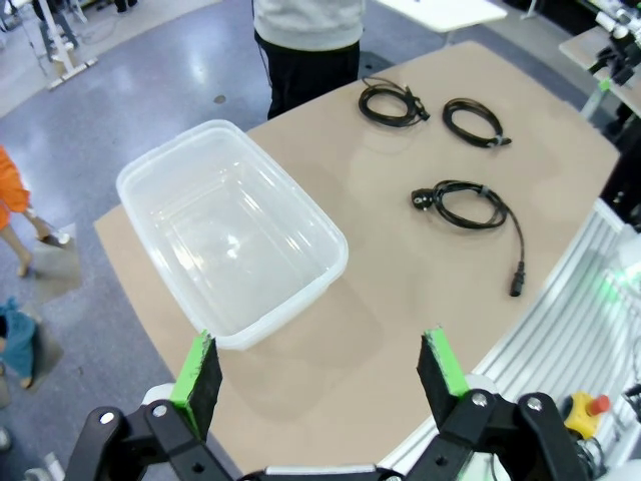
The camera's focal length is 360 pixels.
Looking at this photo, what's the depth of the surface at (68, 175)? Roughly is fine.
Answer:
177 cm.
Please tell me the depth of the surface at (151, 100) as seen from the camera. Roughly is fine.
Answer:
209 cm.
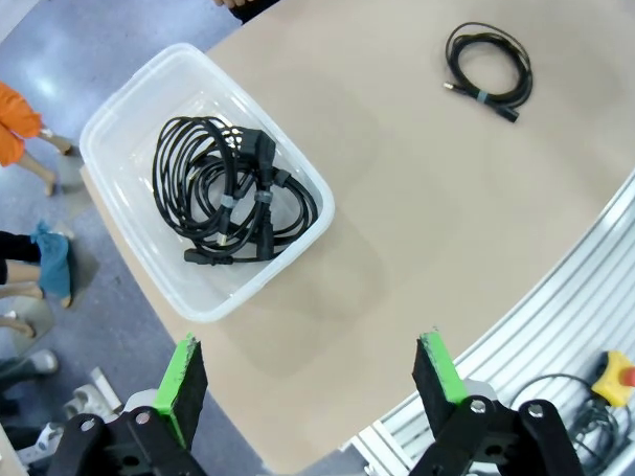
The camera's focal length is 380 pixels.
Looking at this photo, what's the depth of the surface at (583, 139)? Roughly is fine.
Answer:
46 cm.
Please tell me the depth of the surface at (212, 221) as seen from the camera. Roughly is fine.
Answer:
43 cm.
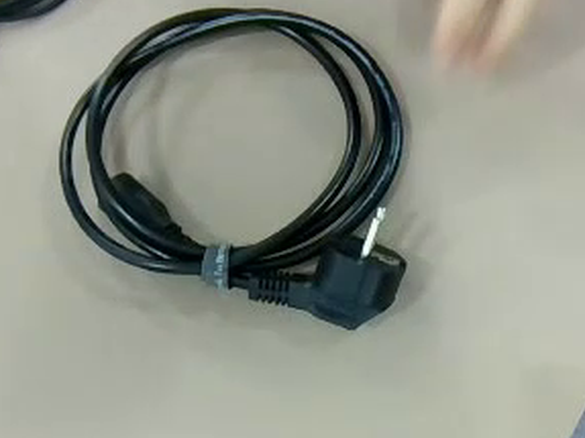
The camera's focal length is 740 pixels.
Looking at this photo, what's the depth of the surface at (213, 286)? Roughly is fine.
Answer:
35 cm.
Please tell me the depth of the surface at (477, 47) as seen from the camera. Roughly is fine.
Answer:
35 cm.
